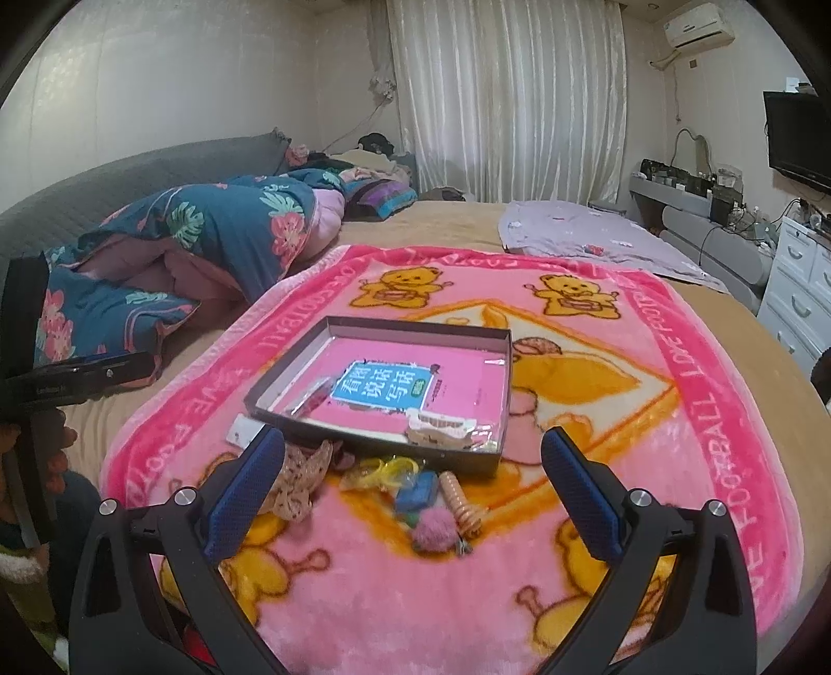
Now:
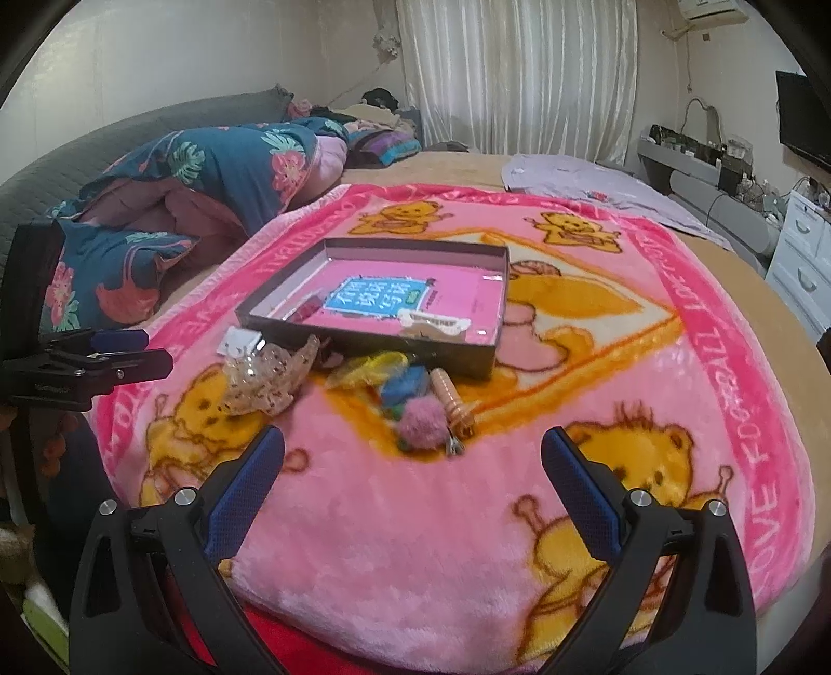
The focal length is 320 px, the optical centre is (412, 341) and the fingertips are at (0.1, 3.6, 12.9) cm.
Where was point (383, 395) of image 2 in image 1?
[396, 502]
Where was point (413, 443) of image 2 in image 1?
[427, 548]
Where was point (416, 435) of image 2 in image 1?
[429, 543]
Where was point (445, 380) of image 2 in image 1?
[454, 484]
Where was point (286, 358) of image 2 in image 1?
[299, 458]
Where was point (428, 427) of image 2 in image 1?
[440, 536]
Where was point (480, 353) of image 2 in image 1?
[486, 458]
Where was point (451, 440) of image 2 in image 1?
[460, 543]
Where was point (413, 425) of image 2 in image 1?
[427, 535]
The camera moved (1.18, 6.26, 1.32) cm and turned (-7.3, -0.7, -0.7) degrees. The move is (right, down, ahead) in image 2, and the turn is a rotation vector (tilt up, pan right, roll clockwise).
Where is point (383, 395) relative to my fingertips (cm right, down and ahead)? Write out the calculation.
In image 1: (396, 502)
Lens distortion: too large to triangulate
Depth: about 25.1 cm
Right of the camera = (x - centre x) * depth / focal length = (383 - 412) * 25.1 / 320 = -2.3 cm
Down from the camera = (y - centre y) * depth / focal length = (395 - 341) * 25.1 / 320 = 4.2 cm
From the fingertips = (right, down, depth) - fingertips = (-2.3, 4.2, 25.1) - (0.1, 3.6, 12.9) = (-2.4, 0.6, 12.2) cm
Between the fingers? no
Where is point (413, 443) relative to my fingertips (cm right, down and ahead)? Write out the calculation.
In image 1: (427, 548)
Lens distortion: too large to triangulate
Depth: about 22.2 cm
Right of the camera: about 0.1 cm
Down from the camera: about 7.3 cm
From the fingertips = (right, down, depth) - fingertips = (0.1, 7.3, 22.2) - (0.1, 3.6, 12.9) = (0.0, 3.7, 9.3) cm
Between the fingers? no
